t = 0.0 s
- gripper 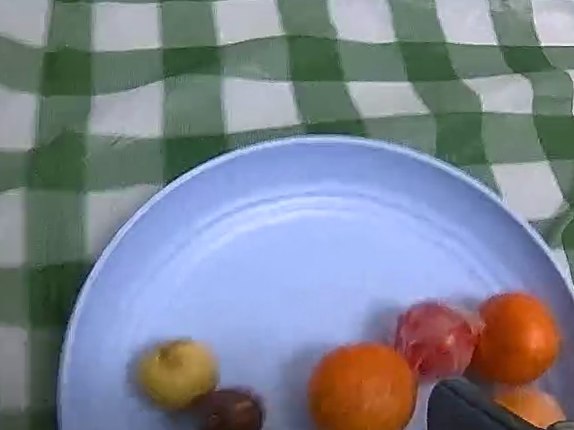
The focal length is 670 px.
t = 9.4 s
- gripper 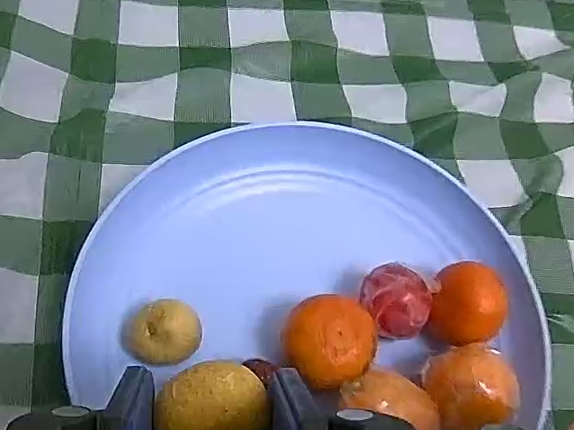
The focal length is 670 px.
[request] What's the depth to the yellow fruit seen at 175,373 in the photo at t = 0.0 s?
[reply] 22 cm
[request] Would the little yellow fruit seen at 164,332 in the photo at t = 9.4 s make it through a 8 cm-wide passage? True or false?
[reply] true
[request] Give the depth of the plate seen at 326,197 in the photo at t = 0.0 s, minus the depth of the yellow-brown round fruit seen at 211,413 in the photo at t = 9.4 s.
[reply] 14 cm
